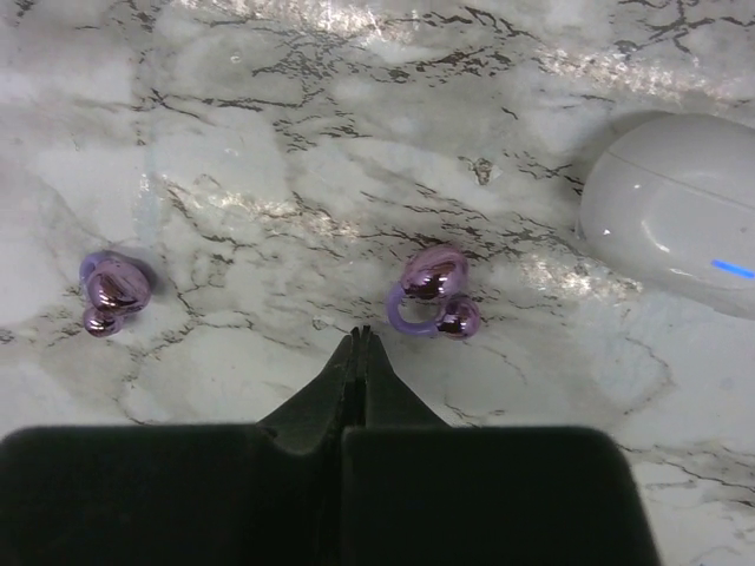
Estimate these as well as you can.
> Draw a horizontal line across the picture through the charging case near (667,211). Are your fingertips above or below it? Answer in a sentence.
In the picture, the fingertips are below the charging case near (667,211).
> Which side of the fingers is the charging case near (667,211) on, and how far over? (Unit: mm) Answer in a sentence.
The horizontal offset in the image from the tool tip to the charging case near (667,211) is 68 millimetres right.
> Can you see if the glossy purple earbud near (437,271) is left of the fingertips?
no
